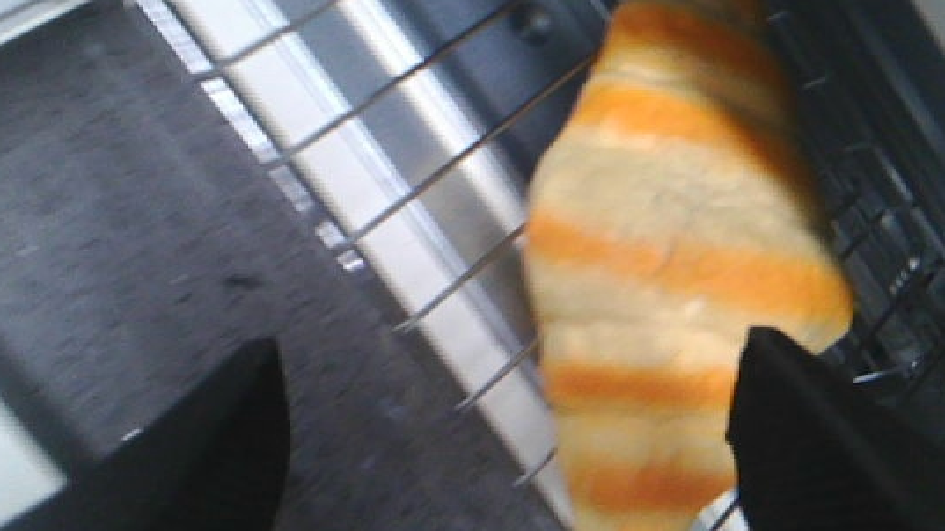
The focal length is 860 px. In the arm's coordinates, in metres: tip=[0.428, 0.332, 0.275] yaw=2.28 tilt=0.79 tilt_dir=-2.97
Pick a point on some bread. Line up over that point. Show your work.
Bread: at (678, 238)
Going straight down, the gripper lands at: (307, 417)
Error right in the picture ≈ 0.058 m
Error up in the picture ≈ 0.033 m
Picture right, in the arm's axes = (cos(yaw), sin(yaw)) = (cos(2.28), sin(2.28)) = (-0.651, 0.759)
Picture up, in the arm's axes = (-sin(yaw), cos(yaw)) = (-0.759, -0.651)
Move = error right × picture right + error up × picture up = 0.058 × (-0.651, 0.759) + 0.033 × (-0.759, -0.651) = (-0.063, 0.023) m
New position = tip + move = (0.428, 0.332) + (-0.063, 0.023) = (0.365, 0.355) m
Distance to move = √((-0.063)² + 0.023²) = 0.067 m
Lined up to begin with (within 0.02 m)? 0.067 ≥ 0.02, so no
